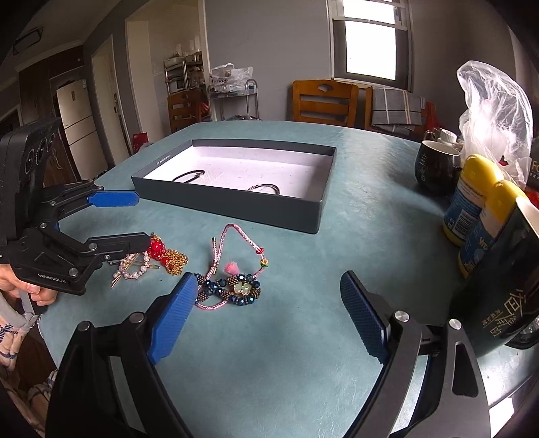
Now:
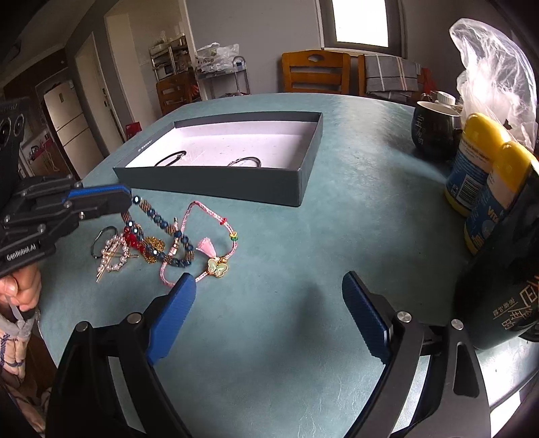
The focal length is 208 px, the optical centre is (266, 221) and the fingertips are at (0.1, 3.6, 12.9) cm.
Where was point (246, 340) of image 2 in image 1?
[271, 347]
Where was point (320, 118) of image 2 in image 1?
[335, 152]
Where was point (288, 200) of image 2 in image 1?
[306, 227]
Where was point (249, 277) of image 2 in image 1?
[272, 294]
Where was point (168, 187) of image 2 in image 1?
[186, 203]
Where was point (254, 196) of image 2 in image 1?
[274, 221]
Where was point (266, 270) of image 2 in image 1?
[288, 287]
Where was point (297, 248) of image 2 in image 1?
[315, 270]
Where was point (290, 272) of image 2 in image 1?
[309, 290]
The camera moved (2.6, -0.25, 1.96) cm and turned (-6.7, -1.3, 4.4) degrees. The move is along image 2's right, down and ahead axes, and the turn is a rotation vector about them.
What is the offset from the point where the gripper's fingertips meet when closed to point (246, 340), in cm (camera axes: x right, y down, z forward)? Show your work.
Match in image 1: (271, 347)
Lens distortion: too large to triangulate
Estimated depth ≈ 11.8 cm
Right of the camera ≈ -1.3 cm
Down from the camera ≈ 7.7 cm
Offset = (right, down, depth) − fingertips = (-1.3, 7.7, 11.8) − (0.1, 3.6, 12.9) = (-1.4, 4.1, -1.1) cm
Between the fingers? no
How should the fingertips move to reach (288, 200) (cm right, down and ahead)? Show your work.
Match in image 1: (306, 227)
Lens distortion: small
Corrected for the turn = (306, 227) rotated by (6.7, 1.3, -4.4) degrees = (311, 199)
Disparity in x = 311 − 288 = 23 px
Pixels from centre = 311 − 266 = 45 px
Depth = (focal length × move right − pixels from centre × move ahead) ÷ disparity = (208 × 2.6 − 45 × 1.96) ÷ 23 = (540.8 − 88.2) ÷ 23 = 452.6 ÷ 23 = 19.7 cm
Right of the camera = (x − centre x) × depth ÷ focal length = (288 − 266) × 19.7 ÷ 208 = 2.1 cm
Down from the camera = (y − centre y) × depth ÷ focal length = (200 − 221) × 19.7 ÷ 208 = -2.0 cm
Offset = (right, down, depth) − fingertips = (2.1, -2.0, 19.7) − (0.1, 3.6, 12.9) = (2.0, -5.6, 6.8) cm
Between the fingers? no
